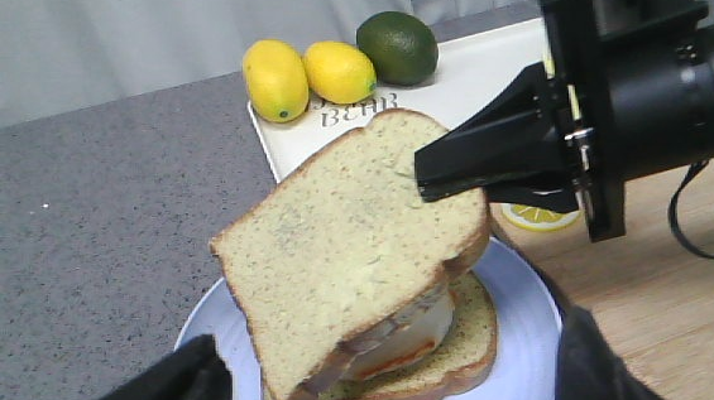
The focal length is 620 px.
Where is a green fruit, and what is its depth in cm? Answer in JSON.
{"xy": [397, 41], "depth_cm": 59.4}
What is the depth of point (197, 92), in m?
0.677
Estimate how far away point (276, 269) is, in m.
0.317
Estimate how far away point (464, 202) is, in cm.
28.7
